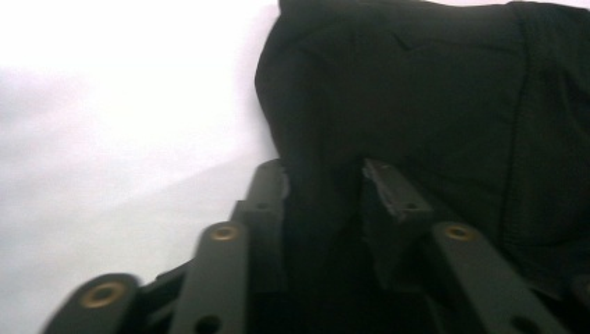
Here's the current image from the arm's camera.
The depth of point (20, 68) is 0.114 m.
The depth of the cloth at (418, 84) is 0.123 m.
The depth of point (66, 56) is 0.118 m.
The depth of point (176, 128) is 0.114 m.
The depth of point (131, 36) is 0.126 m.
The depth of point (341, 88) is 0.113 m.
Along the camera's viewing axis, point (272, 85) is 0.105 m out.
